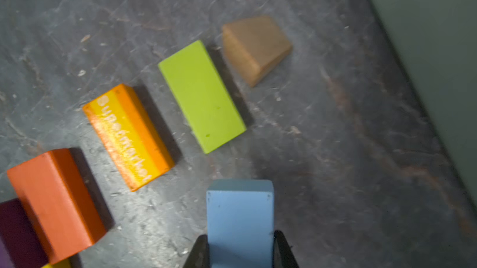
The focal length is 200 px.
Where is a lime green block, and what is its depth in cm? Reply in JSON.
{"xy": [189, 71], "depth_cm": 12.0}
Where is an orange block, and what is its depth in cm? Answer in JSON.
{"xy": [46, 180], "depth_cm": 11.8}
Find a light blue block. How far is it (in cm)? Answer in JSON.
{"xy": [240, 207], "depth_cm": 8.2}
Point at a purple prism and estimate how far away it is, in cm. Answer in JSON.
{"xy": [5, 235], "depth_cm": 10.7}
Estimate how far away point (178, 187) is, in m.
0.136
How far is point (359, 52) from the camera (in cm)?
14.1
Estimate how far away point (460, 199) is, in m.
0.149
